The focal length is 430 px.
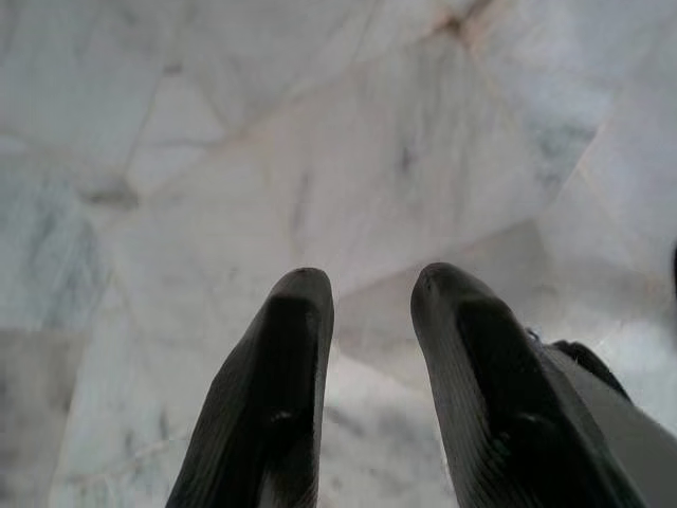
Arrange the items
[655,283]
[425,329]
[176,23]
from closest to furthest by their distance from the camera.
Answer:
1. [425,329]
2. [655,283]
3. [176,23]

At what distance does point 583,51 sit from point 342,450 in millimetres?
714

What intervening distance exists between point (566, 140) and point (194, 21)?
2.270 feet

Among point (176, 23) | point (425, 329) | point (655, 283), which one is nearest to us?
point (425, 329)

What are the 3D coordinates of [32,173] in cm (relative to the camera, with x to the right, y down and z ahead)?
(-61.7, -16.6, 85.4)

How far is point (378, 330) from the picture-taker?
0.68 meters

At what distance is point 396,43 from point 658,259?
50.1 centimetres

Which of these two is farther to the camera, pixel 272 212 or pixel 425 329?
pixel 272 212

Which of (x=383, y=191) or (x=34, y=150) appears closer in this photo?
(x=383, y=191)

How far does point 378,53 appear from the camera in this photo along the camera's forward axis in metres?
0.69

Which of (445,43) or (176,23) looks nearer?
(445,43)

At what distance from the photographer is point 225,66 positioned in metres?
0.80

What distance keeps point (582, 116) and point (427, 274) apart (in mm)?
661

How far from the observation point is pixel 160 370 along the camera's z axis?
0.80m

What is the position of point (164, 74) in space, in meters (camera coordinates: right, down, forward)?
(-0.339, -0.346, 0.818)

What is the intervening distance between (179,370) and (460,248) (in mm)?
546

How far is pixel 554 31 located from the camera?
0.64 meters

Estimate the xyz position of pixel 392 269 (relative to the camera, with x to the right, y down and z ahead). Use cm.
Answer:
(7.9, 2.1, 67.7)

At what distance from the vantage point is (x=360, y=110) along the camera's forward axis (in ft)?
2.27

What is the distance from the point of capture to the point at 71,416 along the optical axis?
84.3 centimetres

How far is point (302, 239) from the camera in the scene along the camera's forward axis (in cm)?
71.6

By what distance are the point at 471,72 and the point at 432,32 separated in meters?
0.09

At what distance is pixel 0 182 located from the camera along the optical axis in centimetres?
86.5
